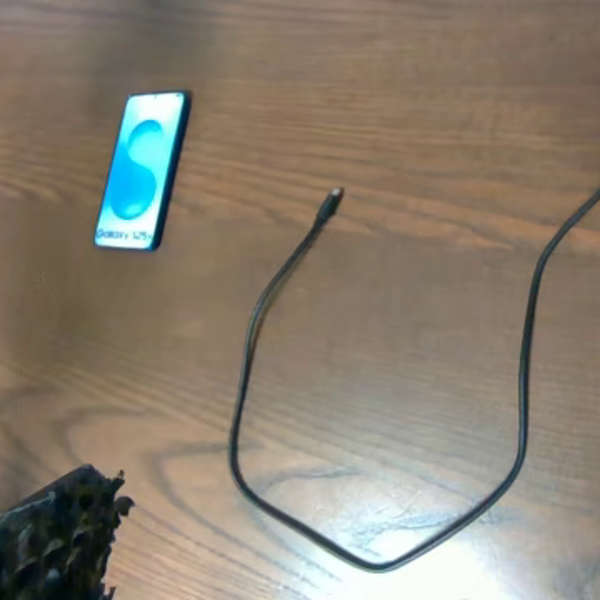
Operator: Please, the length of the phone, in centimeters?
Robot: 15.3
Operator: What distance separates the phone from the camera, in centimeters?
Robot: 51.0
